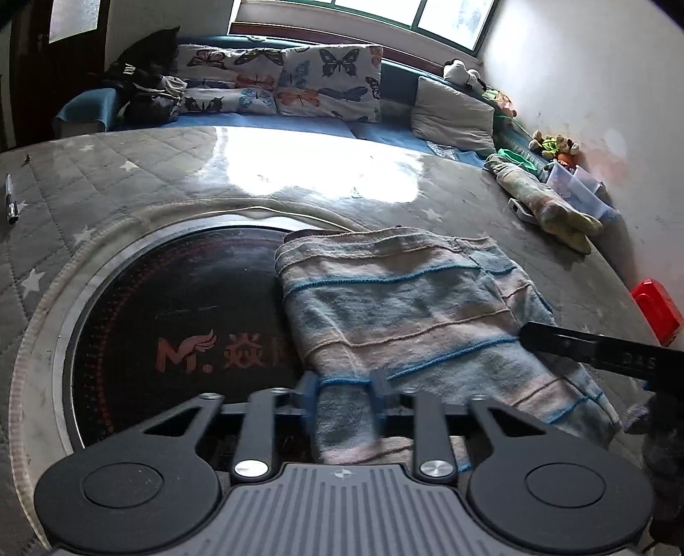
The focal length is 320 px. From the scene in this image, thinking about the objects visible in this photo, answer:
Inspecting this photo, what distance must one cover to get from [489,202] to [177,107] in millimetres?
1335

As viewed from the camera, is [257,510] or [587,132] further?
[587,132]

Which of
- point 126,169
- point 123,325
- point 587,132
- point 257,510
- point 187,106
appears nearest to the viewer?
point 257,510

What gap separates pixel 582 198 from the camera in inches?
49.06

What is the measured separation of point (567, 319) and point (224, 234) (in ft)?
1.109

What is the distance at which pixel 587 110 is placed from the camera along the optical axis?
4.200 ft

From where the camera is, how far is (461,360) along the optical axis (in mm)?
177

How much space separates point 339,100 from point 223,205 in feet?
5.033

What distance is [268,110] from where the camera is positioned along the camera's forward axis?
1.285 m

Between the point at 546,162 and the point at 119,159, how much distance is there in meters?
2.055

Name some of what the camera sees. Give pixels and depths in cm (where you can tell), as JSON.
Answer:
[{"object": "round black glass panel", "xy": [170, 308]}, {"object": "striped blue-and-pink cloth", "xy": [410, 308], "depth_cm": 19.6}, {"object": "pen", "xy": [9, 200]}, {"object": "red box", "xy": [656, 308]}, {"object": "bright window", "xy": [365, 10]}]

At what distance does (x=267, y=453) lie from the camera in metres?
0.067

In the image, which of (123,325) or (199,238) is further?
(199,238)

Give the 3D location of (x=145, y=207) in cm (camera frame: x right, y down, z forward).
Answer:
(-17.2, -8.0, 22.6)

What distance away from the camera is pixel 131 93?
0.868 metres

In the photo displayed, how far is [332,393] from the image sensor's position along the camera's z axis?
0.148m

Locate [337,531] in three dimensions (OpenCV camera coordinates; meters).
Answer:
(-0.002, 0.040, 0.045)

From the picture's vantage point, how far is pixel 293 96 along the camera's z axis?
1.351 metres
